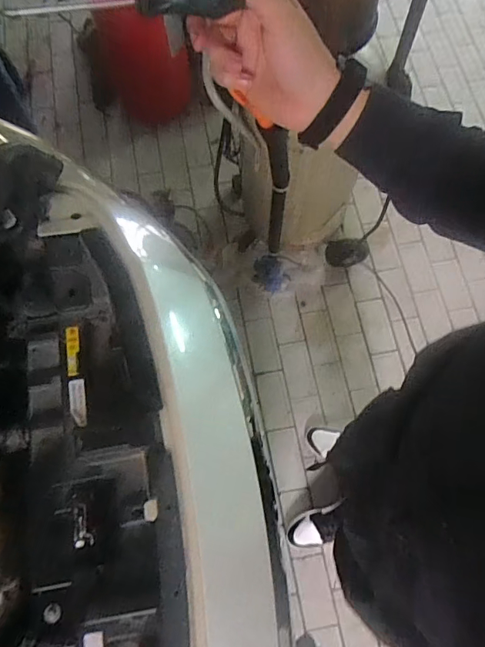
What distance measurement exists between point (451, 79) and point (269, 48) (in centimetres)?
219.8

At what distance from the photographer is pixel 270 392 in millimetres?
1557

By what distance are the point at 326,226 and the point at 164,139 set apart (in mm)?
776

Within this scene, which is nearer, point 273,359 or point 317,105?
point 317,105

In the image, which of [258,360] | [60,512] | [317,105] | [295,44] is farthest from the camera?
[258,360]

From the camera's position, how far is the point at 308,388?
1580 millimetres

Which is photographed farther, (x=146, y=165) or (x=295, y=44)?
(x=146, y=165)

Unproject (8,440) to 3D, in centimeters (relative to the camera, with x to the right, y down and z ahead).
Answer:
(-42.4, 21.3, 81.6)

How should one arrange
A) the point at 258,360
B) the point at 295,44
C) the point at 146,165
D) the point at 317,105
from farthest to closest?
the point at 146,165 → the point at 258,360 → the point at 317,105 → the point at 295,44

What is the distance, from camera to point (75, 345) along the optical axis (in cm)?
76.2

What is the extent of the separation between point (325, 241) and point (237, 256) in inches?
12.53

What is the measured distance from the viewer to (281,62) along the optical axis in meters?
0.375

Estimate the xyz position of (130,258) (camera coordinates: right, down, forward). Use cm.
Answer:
(-18.8, -10.8, 77.3)

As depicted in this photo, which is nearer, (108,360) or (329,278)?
(108,360)

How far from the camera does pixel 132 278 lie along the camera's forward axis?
758 mm

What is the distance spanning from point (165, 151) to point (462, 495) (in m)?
1.810

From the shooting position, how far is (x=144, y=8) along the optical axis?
357 mm

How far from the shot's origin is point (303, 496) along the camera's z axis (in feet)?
4.749

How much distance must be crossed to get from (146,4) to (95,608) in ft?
2.316

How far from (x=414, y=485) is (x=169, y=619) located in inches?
15.81

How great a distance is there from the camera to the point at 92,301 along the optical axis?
784mm

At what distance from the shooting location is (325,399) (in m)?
1.566

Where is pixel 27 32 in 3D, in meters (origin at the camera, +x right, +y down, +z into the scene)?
(-0.899, -1.207, 1.968)
